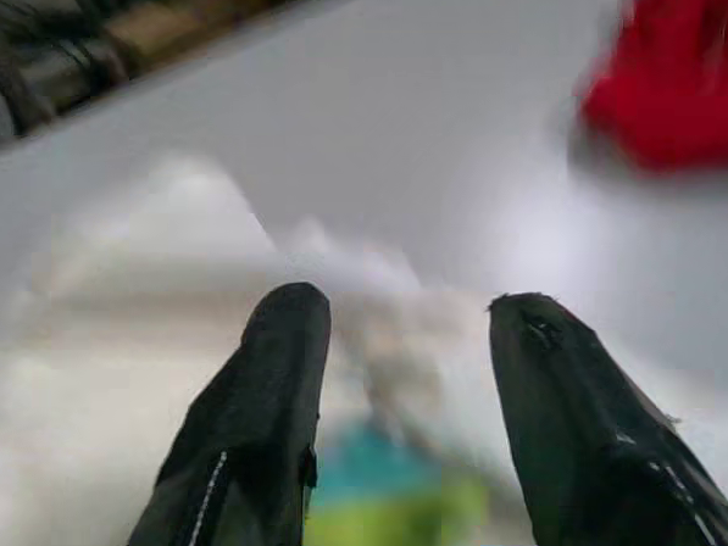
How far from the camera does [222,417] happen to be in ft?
0.20

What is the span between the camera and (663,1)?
43.5 cm

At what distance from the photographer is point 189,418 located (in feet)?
0.21

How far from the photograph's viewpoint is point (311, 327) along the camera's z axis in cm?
8.4

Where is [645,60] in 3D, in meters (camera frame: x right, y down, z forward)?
(0.233, -0.176, 0.404)

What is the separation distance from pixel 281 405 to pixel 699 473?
5.2 centimetres

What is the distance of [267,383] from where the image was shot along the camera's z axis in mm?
66

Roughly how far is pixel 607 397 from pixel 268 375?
0.04m

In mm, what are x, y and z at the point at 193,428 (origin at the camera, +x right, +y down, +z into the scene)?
(-22, 20, 62)

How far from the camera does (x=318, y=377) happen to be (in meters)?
0.08

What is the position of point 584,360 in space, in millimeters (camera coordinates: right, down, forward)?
(31, 12, 69)

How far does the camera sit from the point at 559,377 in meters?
0.07

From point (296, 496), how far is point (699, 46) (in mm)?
462

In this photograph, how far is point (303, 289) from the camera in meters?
0.10

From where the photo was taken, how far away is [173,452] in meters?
0.06
